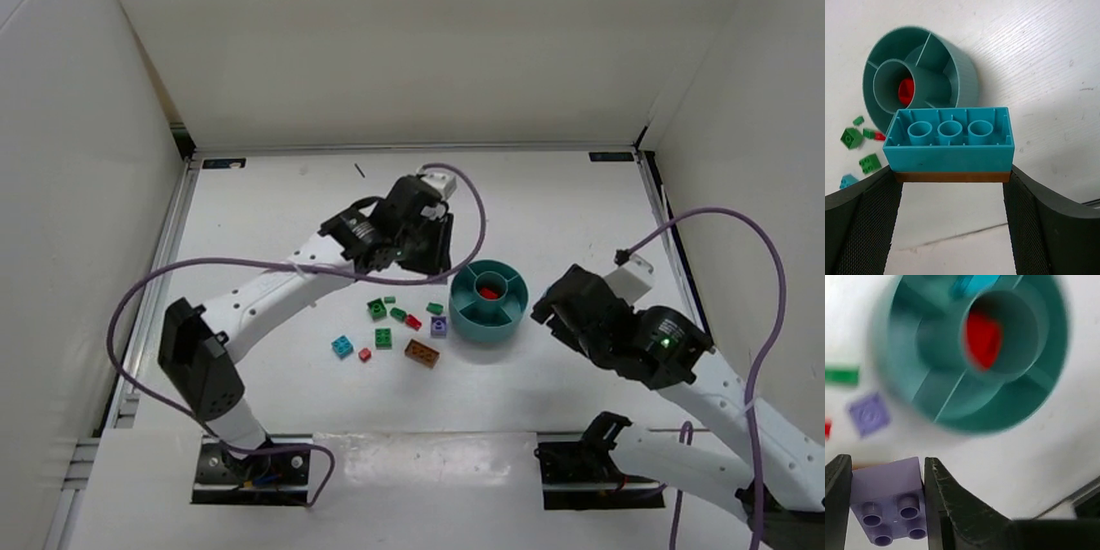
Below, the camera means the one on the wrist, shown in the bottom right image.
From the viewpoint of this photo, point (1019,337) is 10 inches away.
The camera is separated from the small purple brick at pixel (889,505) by 5 inches.
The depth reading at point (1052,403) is 16 inches.
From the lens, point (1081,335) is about 16 inches away.
